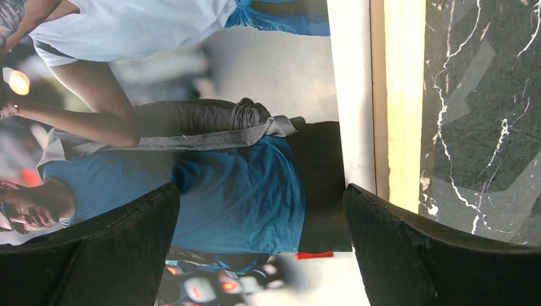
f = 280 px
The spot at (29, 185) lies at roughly 5.8 inches from the camera.
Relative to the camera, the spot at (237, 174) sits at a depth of 5.8 inches.
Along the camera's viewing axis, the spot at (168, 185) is 5.5 inches out.
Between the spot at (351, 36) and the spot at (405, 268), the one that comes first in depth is the spot at (405, 268).
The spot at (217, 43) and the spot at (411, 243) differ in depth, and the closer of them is the spot at (411, 243).
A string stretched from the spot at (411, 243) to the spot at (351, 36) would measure 3.3 inches.
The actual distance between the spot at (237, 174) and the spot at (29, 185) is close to 4.5 inches.
